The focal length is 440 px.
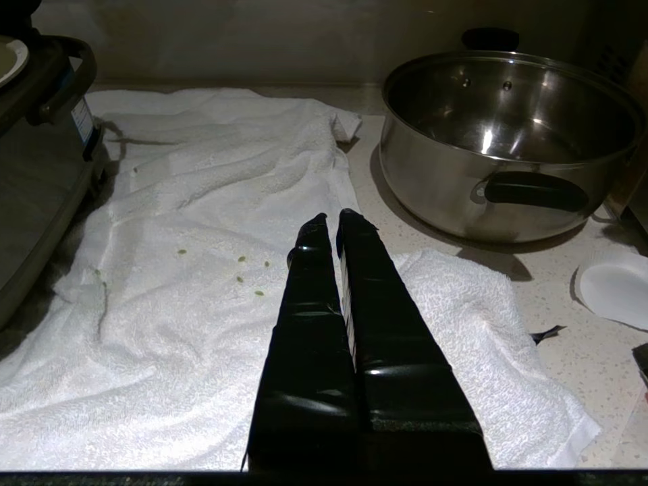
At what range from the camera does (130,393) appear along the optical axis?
324mm

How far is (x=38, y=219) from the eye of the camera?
36.0 cm

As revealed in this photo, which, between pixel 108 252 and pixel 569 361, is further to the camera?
pixel 108 252

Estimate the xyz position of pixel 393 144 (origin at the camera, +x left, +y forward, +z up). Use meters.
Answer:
(-0.071, 0.450, 0.101)

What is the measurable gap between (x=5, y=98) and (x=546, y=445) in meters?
0.47

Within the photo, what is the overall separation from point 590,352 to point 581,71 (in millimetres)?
318

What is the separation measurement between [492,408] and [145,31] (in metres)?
0.64

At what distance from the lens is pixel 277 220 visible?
47.0 cm

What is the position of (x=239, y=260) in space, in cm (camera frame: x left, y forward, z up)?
(8.3, 42.2, -1.7)

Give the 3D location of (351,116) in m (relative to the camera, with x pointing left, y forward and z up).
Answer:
(-0.036, 0.587, 0.170)

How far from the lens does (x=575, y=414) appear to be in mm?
303

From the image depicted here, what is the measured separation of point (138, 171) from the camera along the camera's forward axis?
51.9 cm

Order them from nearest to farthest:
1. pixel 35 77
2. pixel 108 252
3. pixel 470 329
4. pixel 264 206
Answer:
pixel 470 329 → pixel 35 77 → pixel 108 252 → pixel 264 206

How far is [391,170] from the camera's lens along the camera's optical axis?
0.47 metres

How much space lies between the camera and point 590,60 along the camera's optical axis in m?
0.56

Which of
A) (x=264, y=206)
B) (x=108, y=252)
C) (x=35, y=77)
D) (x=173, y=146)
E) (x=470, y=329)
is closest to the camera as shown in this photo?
(x=470, y=329)

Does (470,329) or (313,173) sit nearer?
(470,329)

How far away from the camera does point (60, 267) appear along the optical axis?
0.41m

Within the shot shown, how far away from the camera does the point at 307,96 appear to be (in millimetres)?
644

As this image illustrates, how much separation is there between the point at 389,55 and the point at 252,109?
0.704ft

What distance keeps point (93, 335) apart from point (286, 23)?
0.48 meters

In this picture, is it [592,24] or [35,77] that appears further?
[592,24]
